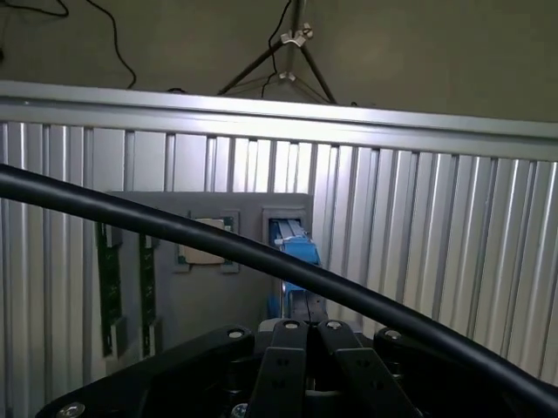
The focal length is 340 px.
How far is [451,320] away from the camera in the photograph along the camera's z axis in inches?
13.90

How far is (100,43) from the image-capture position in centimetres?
110.4

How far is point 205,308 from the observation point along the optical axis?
337 millimetres

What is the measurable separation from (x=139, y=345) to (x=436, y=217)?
0.31 meters

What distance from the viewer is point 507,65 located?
1.18 m

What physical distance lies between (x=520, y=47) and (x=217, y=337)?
1505mm

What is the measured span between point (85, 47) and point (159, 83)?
10.30 inches

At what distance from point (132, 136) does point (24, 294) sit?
0.19 m

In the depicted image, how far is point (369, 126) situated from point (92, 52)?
3.693ft

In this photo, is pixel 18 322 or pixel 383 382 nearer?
pixel 383 382

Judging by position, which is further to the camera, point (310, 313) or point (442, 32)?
point (442, 32)

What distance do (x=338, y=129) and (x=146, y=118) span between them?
0.603ft

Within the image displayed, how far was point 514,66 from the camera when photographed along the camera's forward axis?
1180 millimetres

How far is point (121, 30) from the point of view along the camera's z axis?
3.631ft

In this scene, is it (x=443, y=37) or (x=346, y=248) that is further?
(x=443, y=37)

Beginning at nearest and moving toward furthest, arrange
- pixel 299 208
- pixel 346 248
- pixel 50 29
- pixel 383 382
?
pixel 383 382 < pixel 299 208 < pixel 346 248 < pixel 50 29

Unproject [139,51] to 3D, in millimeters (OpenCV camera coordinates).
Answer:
(-457, -528, 1113)

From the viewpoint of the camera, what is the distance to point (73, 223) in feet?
1.09

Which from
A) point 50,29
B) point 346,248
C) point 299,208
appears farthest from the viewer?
point 50,29

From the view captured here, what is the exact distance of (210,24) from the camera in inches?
44.24

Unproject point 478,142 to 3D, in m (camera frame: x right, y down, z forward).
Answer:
(0.198, -0.070, 0.337)

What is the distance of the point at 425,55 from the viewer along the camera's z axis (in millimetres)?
1173

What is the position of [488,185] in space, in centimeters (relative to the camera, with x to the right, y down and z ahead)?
(21.1, -2.8, 34.2)
